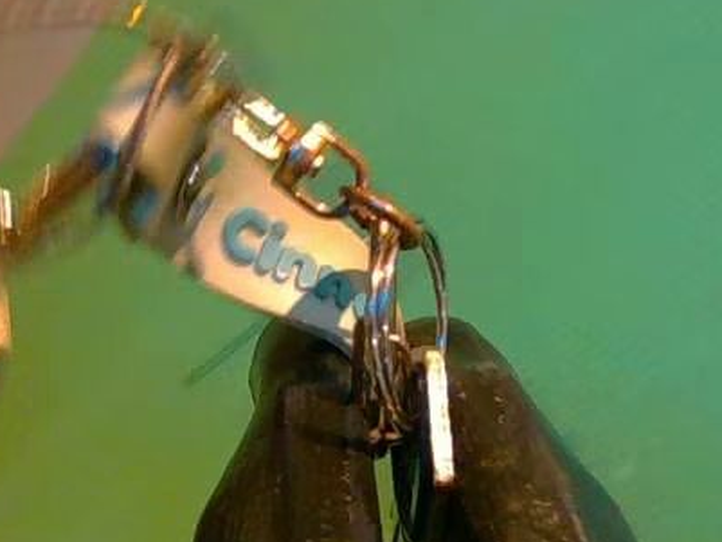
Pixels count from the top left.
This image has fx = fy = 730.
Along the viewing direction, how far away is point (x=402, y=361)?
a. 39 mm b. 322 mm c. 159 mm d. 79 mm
d. 79 mm
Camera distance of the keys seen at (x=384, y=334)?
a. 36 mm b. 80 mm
b. 80 mm
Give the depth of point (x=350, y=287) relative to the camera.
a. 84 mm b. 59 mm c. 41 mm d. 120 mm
a. 84 mm
